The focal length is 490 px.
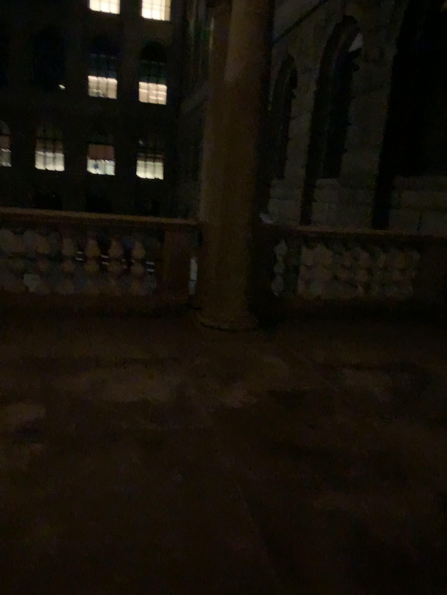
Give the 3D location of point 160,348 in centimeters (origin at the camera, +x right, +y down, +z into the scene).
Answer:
(-50, 47, 399)

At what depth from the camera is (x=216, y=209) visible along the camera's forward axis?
177 inches

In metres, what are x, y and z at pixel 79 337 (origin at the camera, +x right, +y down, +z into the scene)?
(-1.20, 0.39, 4.12)

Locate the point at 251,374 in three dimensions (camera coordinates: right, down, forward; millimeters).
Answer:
(212, 612, 3617)

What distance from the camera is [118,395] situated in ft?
10.1

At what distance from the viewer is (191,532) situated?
191 cm

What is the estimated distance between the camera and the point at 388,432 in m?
2.89

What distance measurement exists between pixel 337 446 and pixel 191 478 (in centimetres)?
88

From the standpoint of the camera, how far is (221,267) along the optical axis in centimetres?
441

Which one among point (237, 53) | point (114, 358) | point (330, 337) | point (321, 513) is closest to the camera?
point (321, 513)

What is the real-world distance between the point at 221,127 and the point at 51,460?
10.3ft

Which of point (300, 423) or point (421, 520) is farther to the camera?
point (300, 423)

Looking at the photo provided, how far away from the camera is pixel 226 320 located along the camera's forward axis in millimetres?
4449

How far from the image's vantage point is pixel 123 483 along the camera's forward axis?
218 centimetres

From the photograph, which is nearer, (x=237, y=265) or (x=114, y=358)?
(x=114, y=358)

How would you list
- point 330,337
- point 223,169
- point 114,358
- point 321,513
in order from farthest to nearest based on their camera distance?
point 330,337 > point 223,169 > point 114,358 > point 321,513

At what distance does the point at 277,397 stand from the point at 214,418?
1.79ft

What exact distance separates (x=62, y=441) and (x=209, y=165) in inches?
122

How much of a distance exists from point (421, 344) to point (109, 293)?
3.06m

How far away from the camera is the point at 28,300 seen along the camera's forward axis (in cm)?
474

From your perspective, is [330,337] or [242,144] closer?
[242,144]

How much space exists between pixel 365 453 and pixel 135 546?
1.36 meters

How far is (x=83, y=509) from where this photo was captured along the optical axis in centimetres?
199
